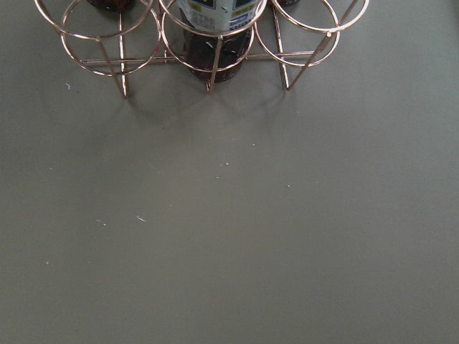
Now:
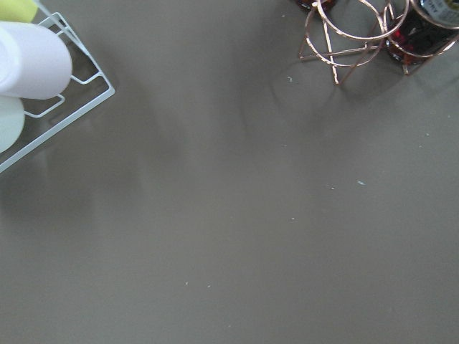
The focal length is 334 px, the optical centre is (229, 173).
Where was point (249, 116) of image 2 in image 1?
[8, 128]
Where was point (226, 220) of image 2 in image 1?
out of view
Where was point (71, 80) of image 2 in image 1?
out of view
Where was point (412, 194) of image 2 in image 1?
[201, 234]
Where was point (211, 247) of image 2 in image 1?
out of view
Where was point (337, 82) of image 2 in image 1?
[125, 95]
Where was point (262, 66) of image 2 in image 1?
[35, 68]
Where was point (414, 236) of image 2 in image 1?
[198, 285]
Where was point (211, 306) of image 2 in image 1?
out of view
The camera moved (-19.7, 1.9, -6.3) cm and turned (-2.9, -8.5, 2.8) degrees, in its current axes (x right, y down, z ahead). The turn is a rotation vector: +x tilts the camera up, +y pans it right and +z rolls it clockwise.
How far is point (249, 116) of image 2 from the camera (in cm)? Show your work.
Same point in image 1: (8, 128)
Lens distortion: small
Without the rotation = (8, 128) rotated by (2.9, 8.5, -2.8) degrees = (70, 124)
Shift in x = 70 - 249 = -179 px
Pixels from centre = 70 - 229 = -159 px
Depth = (focal length * move right - pixels from centre * move ahead) / shift = (334 * (-19.7) - (-159) * (-6.3)) / (-179) = (-6579.8 - 1001.7) / (-179) = -7581.5 / (-179) = 42.4 cm
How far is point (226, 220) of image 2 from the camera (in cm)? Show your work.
Same point in image 1: out of view, so can't triangulate
Estimated depth: about 40.9 cm
